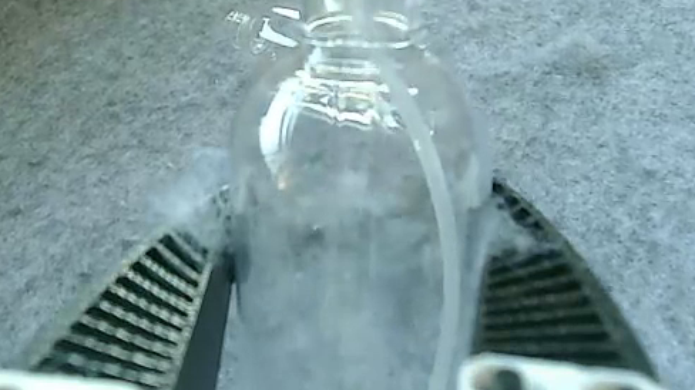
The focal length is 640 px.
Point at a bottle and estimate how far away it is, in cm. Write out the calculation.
Location: (333, 222)
Edge pixels: (232, 192), (489, 192)
Span in the image = 489 - 232 = 257 px
Actual span ~ 5.0 cm
Distance = focal length * actual span / span in the image = 640 * 5.0 / 257 = 12.5 cm
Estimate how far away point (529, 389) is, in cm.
7.9
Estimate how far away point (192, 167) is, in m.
0.279
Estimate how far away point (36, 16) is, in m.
0.403
